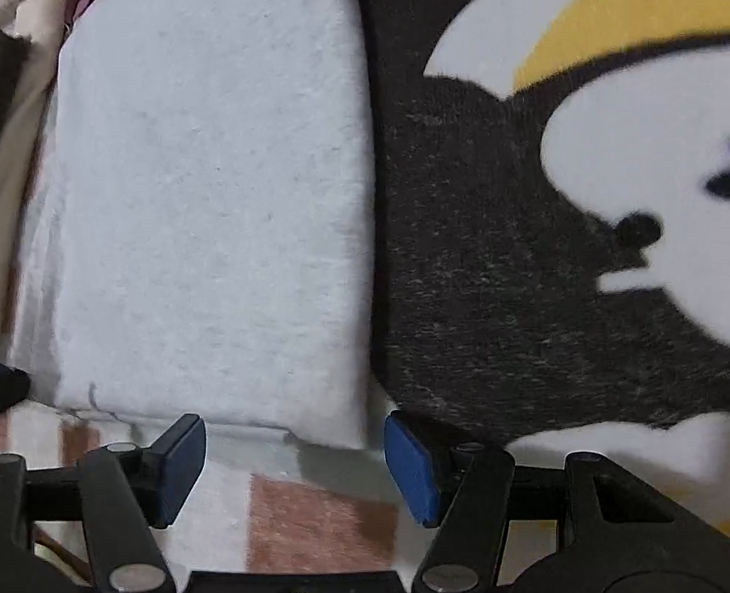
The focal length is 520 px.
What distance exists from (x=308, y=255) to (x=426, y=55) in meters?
0.084

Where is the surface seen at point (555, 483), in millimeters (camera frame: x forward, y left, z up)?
(87, -35, -33)

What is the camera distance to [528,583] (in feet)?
0.180

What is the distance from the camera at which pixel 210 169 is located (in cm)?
21.7

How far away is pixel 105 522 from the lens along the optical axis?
2.49 inches

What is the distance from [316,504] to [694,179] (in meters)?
0.157

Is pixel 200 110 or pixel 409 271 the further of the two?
pixel 200 110

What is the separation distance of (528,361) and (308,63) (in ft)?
0.458

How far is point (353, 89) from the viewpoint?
0.184 metres

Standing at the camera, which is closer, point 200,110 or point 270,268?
point 270,268

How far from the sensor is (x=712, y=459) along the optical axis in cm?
10.4

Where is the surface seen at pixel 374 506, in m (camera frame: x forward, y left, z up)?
(0.163, -0.004, -0.068)

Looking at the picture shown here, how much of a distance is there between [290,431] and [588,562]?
12.8 cm

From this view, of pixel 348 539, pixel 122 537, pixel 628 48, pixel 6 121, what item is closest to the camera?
pixel 122 537

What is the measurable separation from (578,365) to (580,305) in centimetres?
1.6

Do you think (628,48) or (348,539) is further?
(348,539)

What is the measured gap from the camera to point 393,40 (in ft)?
0.607

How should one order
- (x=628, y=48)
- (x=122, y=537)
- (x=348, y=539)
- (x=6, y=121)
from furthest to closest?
1. (x=6, y=121)
2. (x=348, y=539)
3. (x=628, y=48)
4. (x=122, y=537)

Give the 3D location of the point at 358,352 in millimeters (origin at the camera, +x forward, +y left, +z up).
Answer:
(165, 2, -17)

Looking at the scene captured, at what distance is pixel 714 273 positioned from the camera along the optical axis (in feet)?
0.363

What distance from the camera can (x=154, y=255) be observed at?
22.9cm

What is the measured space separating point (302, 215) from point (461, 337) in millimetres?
73

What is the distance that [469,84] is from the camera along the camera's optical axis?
163mm
